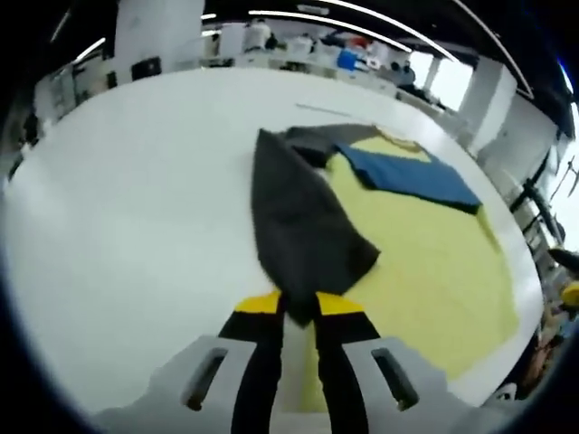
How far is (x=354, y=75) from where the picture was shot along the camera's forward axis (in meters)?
1.714

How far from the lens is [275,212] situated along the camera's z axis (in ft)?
0.514

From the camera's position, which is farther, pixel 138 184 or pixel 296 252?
pixel 138 184

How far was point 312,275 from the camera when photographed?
5.01 inches

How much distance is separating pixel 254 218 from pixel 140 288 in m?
0.111

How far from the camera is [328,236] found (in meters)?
0.149

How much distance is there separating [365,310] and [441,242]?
0.135m

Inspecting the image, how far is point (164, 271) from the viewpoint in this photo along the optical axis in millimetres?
112

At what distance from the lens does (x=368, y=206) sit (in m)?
0.189

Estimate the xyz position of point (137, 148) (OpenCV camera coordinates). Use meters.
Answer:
(-0.239, -0.095, 0.202)

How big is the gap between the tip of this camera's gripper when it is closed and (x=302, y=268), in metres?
0.015

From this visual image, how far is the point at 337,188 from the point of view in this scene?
0.195 meters

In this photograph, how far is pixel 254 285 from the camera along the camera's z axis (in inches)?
4.79

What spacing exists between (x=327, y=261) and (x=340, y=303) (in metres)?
0.044

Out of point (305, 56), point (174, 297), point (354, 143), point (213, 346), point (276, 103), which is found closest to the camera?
point (213, 346)

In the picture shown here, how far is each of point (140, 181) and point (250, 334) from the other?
20.3 cm

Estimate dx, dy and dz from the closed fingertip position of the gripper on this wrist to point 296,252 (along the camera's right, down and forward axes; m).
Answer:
(0.002, -0.021, 0.013)

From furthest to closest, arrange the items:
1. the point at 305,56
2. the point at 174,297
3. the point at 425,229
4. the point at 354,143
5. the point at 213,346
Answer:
the point at 305,56, the point at 354,143, the point at 425,229, the point at 174,297, the point at 213,346

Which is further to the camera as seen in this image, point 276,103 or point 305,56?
point 305,56

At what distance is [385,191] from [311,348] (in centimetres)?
18.7

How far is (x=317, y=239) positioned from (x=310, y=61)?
7.673ft

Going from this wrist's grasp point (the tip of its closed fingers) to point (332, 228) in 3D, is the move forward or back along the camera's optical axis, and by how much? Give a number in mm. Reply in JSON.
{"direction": "forward", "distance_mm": 28}

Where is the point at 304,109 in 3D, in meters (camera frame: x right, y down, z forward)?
(0.016, -0.215, 0.364)

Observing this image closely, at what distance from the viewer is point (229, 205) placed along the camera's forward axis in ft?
0.537

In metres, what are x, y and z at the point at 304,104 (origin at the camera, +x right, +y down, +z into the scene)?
(0.017, -0.244, 0.387)

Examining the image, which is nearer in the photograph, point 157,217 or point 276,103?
point 157,217

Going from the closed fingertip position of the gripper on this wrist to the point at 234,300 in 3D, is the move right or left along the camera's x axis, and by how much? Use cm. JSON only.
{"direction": "left", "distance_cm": 3.8}
